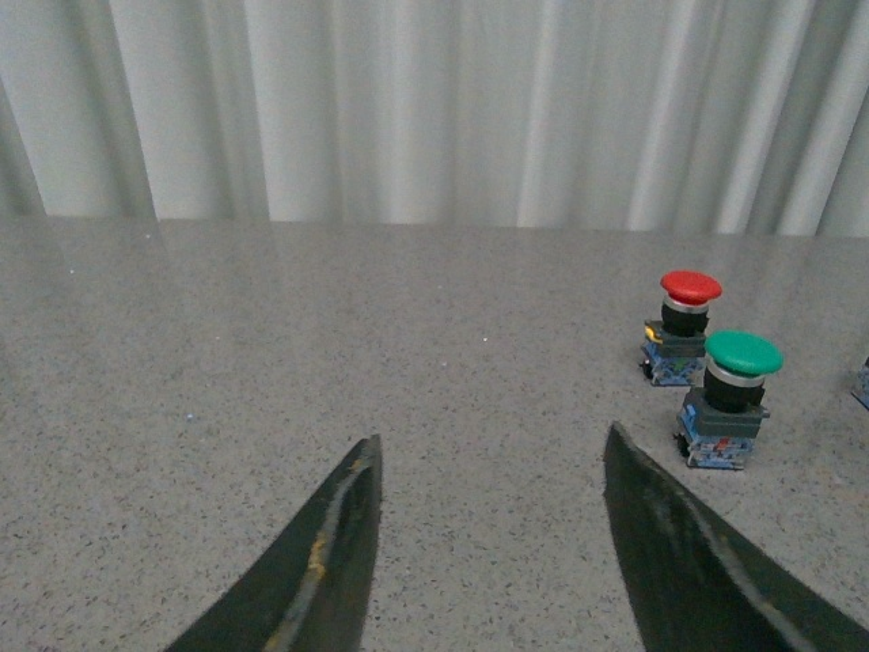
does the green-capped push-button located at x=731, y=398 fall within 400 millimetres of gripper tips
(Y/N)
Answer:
Y
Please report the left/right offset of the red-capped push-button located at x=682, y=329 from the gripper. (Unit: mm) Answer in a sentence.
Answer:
Compared with the fingertips, the red-capped push-button located at x=682, y=329 sits off to the side by 160 millimetres right.
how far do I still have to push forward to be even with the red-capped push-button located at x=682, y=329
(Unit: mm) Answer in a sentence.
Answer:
Moving straight along its axis, the tool tip reaches the level of the red-capped push-button located at x=682, y=329 after 241 millimetres.
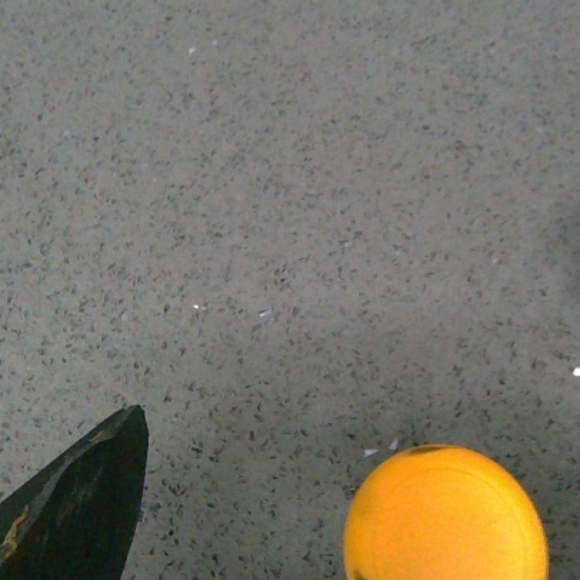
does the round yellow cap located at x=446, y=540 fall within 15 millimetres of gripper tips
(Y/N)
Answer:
N
